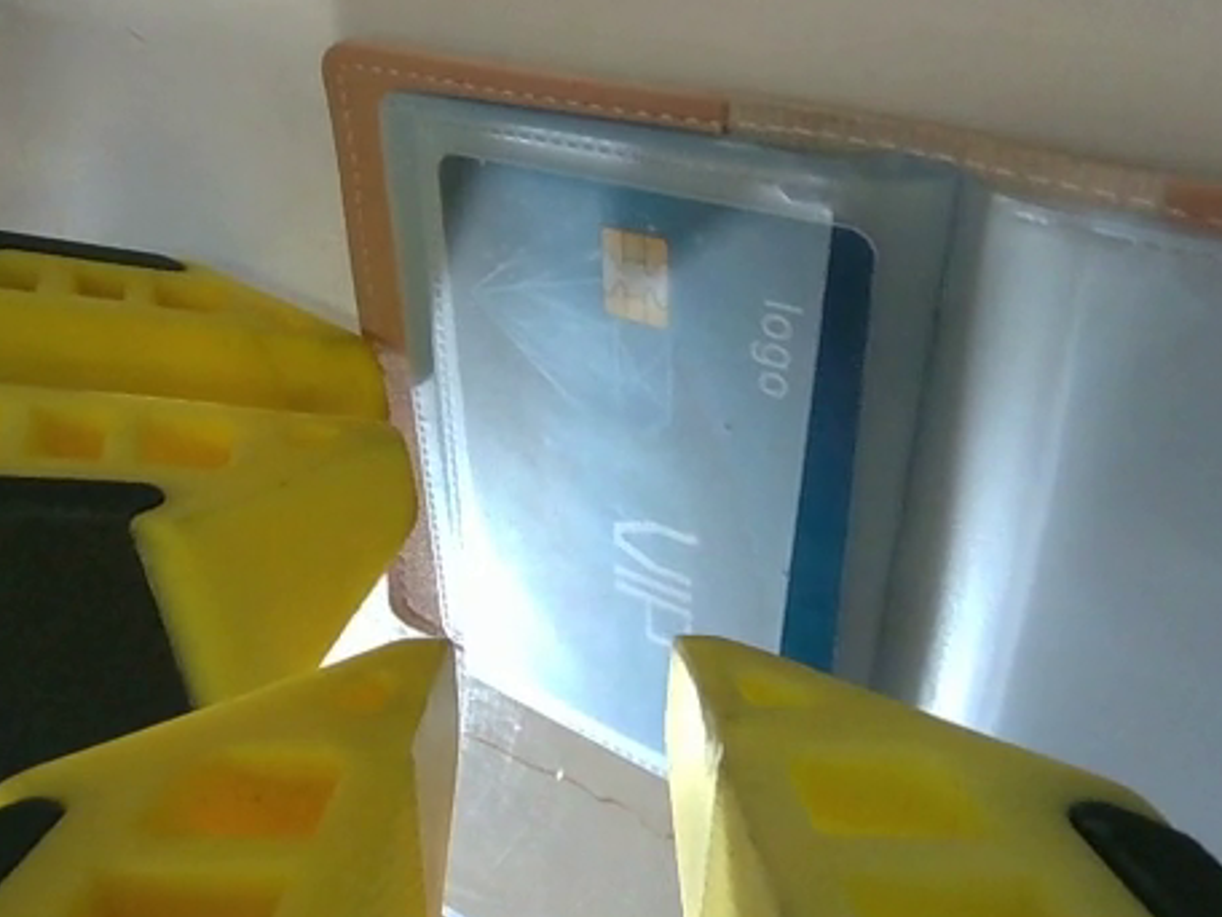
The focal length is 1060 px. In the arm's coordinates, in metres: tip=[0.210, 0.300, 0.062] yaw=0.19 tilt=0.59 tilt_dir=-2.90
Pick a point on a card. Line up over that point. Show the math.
Card: at (636, 398)
Where the gripper would land: (734, 490)
Error right in the image ≈ -0.013 m
Error up in the image ≈ 0.009 m
Image right, in the arm's axes = (cos(yaw), sin(yaw)) = (cos(0.19), sin(0.19)) = (0.982, 0.189)
Image up, in the arm's axes = (-sin(yaw), cos(yaw)) = (-0.189, 0.982)
Move = error right × image right + error up × image up = -0.013 × (0.982, 0.189) + 0.009 × (-0.189, 0.982) = (-0.014, 0.006) m
New position = tip + move = (0.210, 0.300) + (-0.014, 0.006) = (0.196, 0.306) m
Distance to move = √((-0.014)² + 0.006²) = 0.015 m
Lined up before the move (within 0.02 m)? 0.015 < 0.02, so yes
